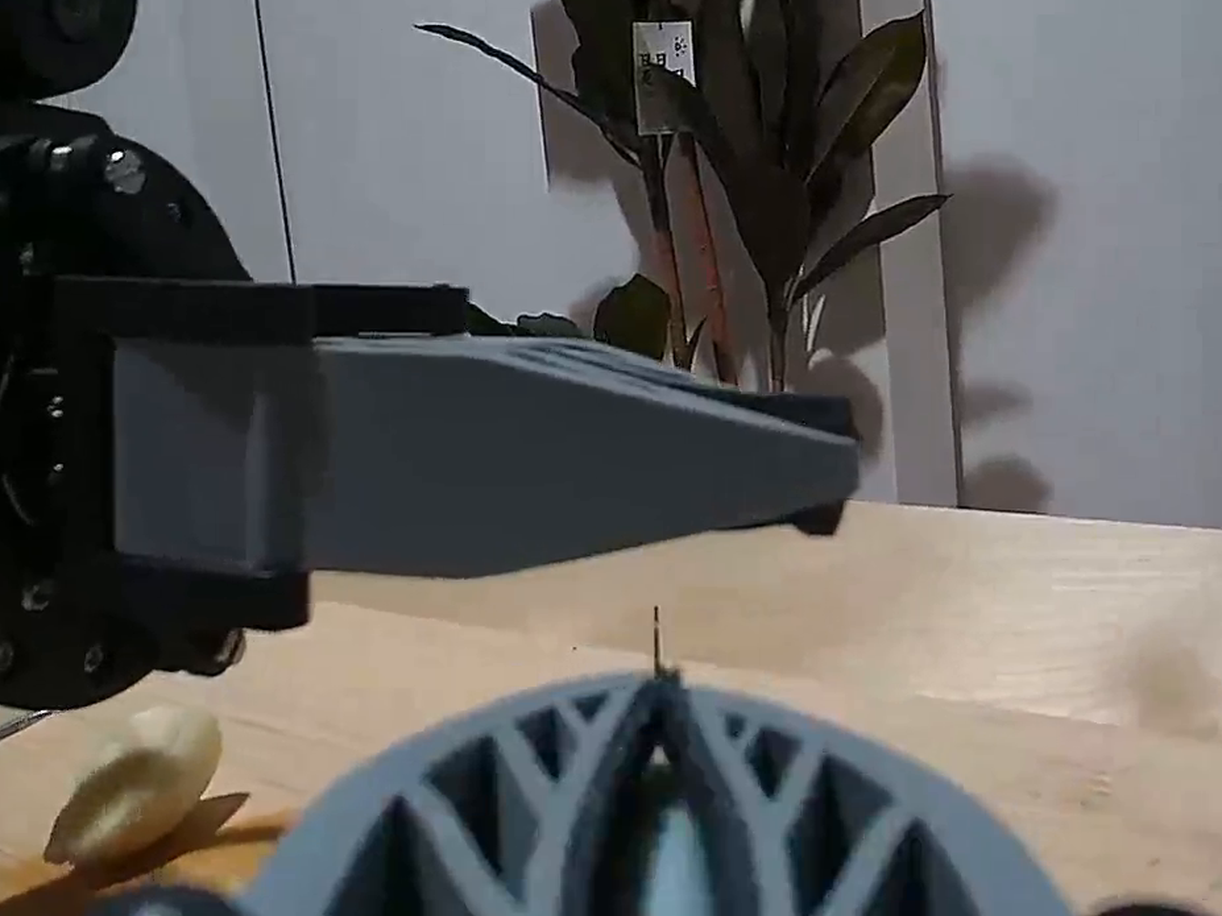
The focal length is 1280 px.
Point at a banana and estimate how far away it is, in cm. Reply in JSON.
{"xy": [143, 782], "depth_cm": 26.3}
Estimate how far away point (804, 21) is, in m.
1.486
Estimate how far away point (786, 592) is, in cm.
43.3
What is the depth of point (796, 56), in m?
1.486
